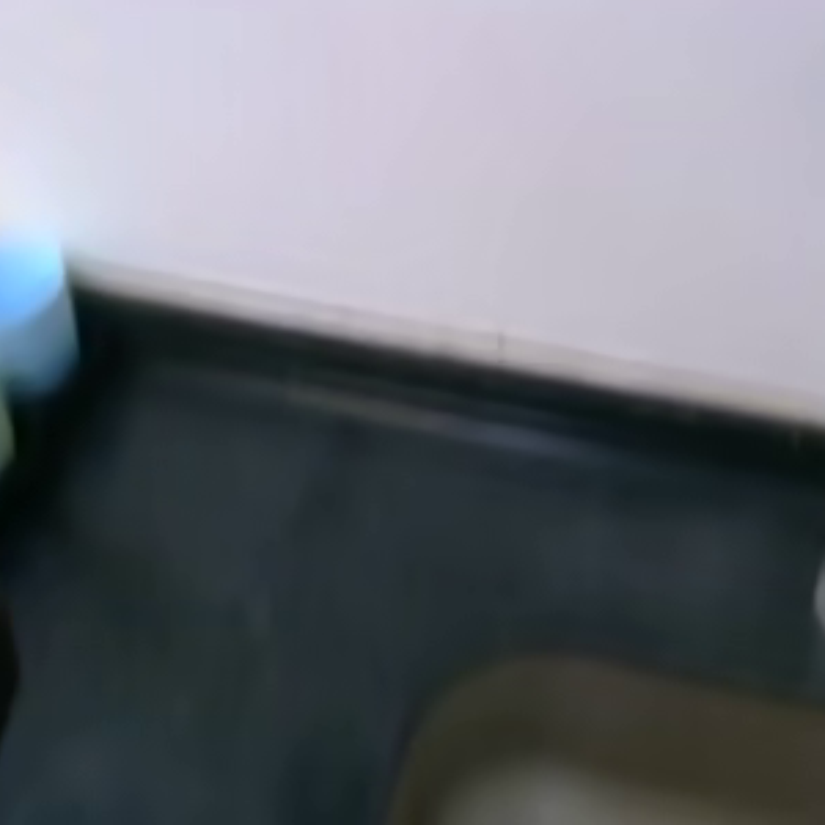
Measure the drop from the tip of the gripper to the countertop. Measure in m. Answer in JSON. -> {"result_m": 0.350}
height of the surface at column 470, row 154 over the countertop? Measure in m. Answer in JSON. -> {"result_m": 0.181}
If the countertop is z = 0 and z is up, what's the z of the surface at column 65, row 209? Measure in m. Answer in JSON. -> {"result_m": 0.097}
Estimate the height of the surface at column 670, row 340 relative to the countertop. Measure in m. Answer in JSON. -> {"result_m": 0.080}
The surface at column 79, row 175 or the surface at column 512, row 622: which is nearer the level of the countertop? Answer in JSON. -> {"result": "surface at column 512, row 622"}
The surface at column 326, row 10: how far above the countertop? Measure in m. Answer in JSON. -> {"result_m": 0.247}
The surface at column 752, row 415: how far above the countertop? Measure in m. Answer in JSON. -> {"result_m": 0.042}
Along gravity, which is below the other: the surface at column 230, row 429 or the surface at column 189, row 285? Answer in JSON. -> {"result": "surface at column 230, row 429"}
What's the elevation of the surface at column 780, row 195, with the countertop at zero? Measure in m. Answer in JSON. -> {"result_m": 0.185}
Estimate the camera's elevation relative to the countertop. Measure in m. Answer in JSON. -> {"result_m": 0.444}
